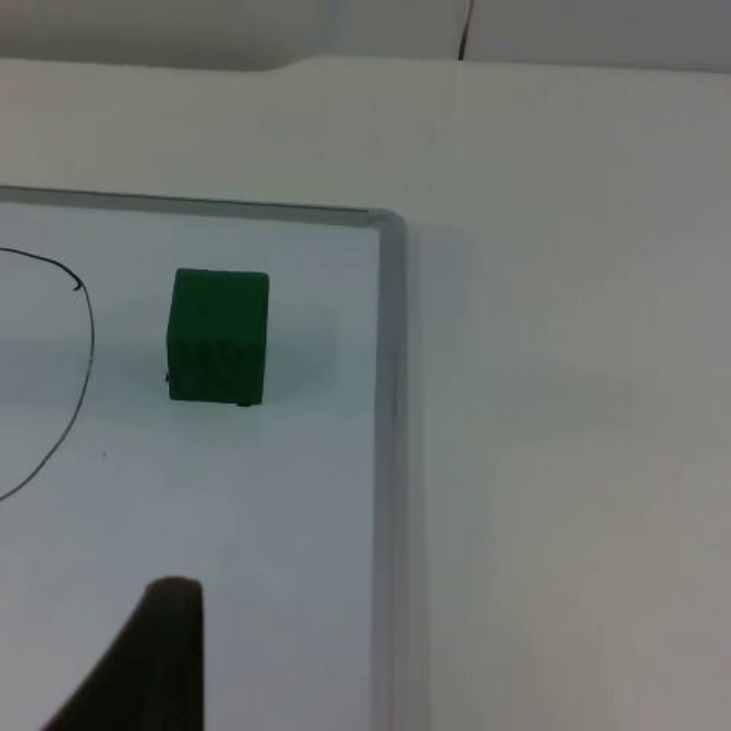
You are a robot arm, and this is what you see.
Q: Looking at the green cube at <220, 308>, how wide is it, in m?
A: 0.05
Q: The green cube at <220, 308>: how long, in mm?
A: 67
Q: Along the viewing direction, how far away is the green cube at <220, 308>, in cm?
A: 46
